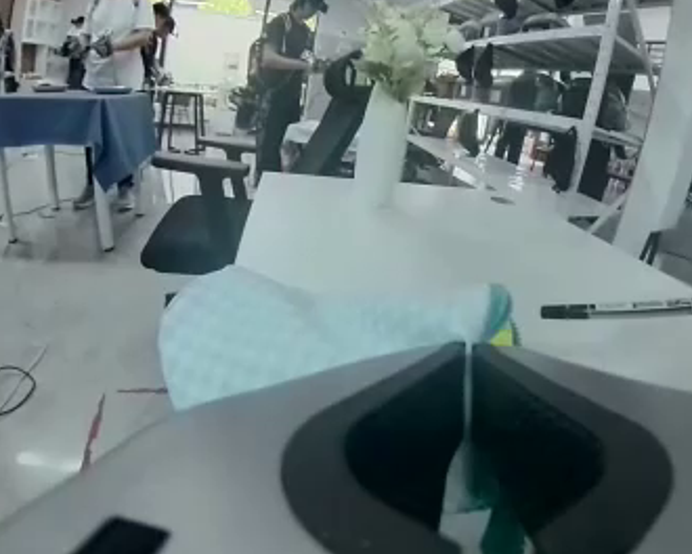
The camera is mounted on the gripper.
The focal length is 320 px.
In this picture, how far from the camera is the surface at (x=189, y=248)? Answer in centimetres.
98.3 cm
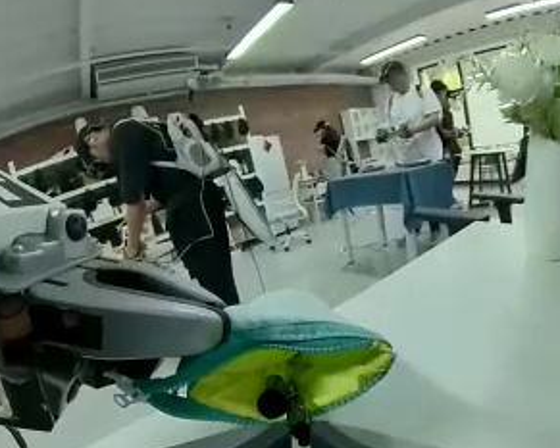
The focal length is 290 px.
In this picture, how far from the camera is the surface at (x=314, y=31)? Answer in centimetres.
388.0 cm
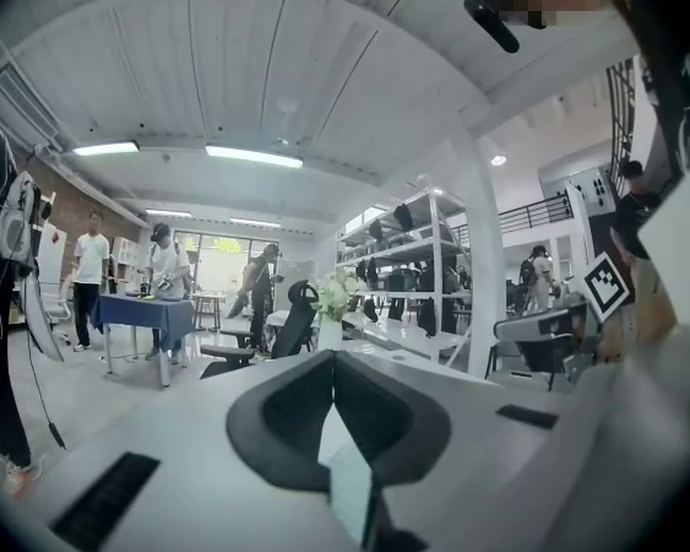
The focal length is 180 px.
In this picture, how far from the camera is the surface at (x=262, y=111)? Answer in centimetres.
148.3 cm
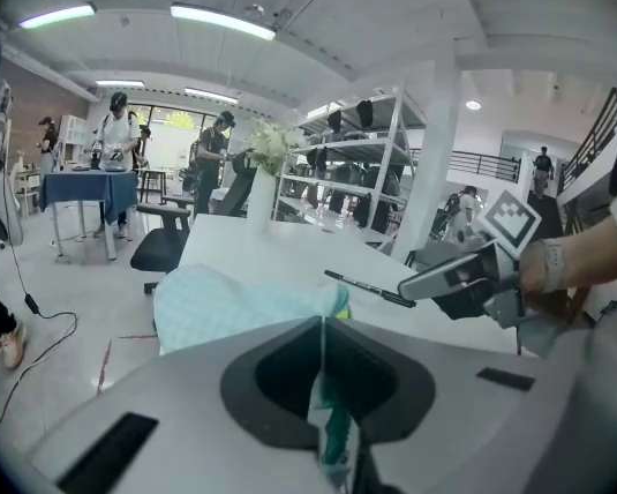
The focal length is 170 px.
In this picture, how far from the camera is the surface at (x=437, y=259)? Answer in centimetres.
133.6 cm
